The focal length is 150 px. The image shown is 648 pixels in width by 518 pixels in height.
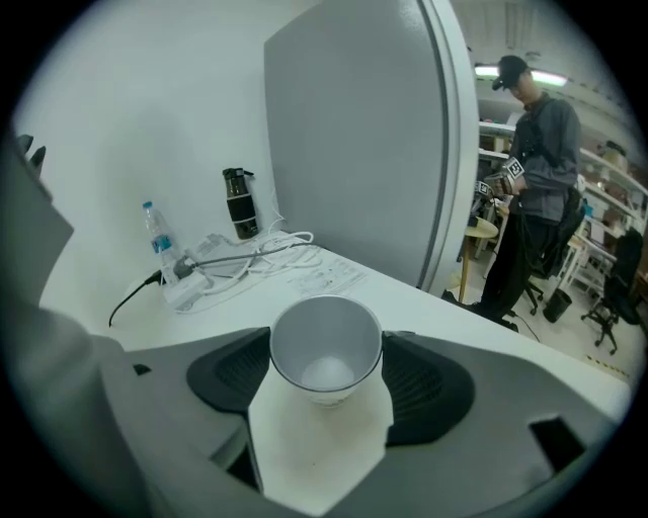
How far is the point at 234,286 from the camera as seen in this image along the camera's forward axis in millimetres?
304

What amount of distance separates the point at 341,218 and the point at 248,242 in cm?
36.0

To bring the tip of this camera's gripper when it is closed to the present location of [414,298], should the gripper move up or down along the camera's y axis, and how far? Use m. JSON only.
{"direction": "down", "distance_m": 0.025}

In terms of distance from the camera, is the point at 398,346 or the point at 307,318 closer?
the point at 398,346

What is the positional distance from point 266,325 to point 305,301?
159 mm

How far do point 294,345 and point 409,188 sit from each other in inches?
12.85

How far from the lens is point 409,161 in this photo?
0.810 feet

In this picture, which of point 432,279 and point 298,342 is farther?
point 432,279

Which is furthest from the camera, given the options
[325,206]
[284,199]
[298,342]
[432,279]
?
[284,199]

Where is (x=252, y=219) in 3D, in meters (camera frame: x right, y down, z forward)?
(-0.269, -0.135, 0.541)

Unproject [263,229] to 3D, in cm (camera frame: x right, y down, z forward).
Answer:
(-26.3, -11.3, 64.0)

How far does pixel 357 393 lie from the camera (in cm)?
13.1

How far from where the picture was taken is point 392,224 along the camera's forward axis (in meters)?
0.33

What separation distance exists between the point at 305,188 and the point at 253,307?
35.8cm

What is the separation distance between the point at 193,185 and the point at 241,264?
1.226ft

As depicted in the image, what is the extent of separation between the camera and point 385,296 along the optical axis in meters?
0.26

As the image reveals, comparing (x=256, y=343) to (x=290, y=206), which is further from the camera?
(x=290, y=206)

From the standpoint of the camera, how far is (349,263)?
35.2cm

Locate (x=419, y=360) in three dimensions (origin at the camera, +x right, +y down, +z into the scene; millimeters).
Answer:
(41, 46, 52)

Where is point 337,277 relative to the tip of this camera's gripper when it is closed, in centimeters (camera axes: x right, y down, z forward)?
(3.5, -0.6, 20.6)

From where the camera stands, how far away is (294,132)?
36.9 centimetres

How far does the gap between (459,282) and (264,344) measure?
4.422 feet

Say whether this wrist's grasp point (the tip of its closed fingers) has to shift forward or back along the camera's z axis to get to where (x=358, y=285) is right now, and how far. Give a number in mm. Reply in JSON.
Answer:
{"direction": "forward", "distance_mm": 181}

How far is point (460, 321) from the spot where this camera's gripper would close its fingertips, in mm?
245

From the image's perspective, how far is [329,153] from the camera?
1.123ft

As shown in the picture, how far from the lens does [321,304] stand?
109 mm

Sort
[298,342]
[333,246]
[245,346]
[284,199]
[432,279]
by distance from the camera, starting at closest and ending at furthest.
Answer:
[245,346]
[298,342]
[432,279]
[333,246]
[284,199]
